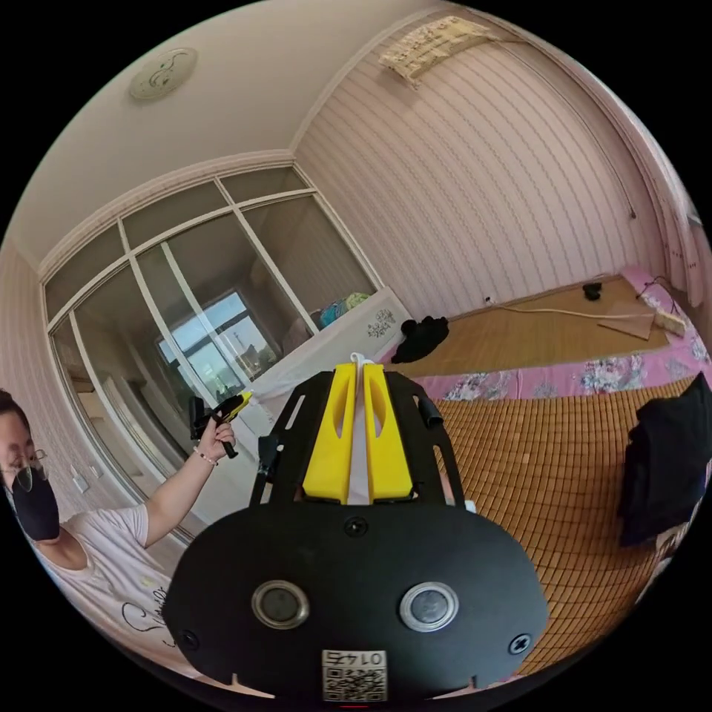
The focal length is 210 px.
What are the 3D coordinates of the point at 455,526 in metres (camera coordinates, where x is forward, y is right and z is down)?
(0.041, 0.025, 0.043)

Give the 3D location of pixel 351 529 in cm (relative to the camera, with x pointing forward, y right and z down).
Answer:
(4.5, -0.2, 4.4)

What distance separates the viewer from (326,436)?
7.5cm

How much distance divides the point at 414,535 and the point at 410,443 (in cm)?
3.4

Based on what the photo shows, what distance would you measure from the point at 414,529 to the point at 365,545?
1.3 cm

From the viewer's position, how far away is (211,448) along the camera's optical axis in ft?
1.357

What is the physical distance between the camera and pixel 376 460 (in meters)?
0.066

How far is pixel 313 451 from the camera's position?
0.069 meters

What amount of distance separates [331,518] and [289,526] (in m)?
0.011

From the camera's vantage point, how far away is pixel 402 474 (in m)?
0.062

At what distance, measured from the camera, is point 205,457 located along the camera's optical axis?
0.407 meters

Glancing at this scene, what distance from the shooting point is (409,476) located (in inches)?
2.41

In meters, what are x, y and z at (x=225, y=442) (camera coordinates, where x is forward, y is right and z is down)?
(0.422, -0.319, 0.187)

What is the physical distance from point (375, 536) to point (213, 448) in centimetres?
54.4

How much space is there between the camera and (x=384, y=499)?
5.7cm

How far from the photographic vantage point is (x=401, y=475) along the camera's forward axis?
6.2 cm
